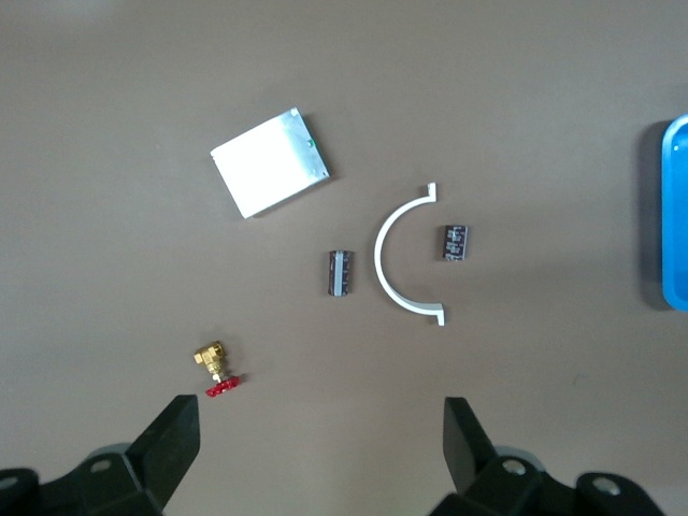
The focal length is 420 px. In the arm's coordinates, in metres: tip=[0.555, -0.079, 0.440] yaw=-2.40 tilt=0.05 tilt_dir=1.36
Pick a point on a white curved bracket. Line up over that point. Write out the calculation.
White curved bracket: pixel (426, 309)
Going straight down, the gripper lands at: (353, 268)
Offset right in the picture ≈ 0.102 m
Offset up in the picture ≈ -0.056 m
Picture right, in the arm's axes = (cos(yaw), sin(yaw)) = (cos(-2.40), sin(-2.40)) = (-0.737, -0.675)
Picture up, in the arm's axes = (-sin(yaw), cos(yaw)) = (0.675, -0.737)
Move = offset right × picture right + offset up × picture up = 0.102 × (-0.737, -0.675) + (-0.056) × (0.675, -0.737) = (-0.113, -0.028) m
Target = tip + move = (0.555, -0.079) + (-0.113, -0.028) = (0.442, -0.107) m
Length of the move = √((-0.113)² + (-0.028)²) = 0.116 m
Lined up already (within 0.02 m)? 0.116 ≥ 0.02, so no
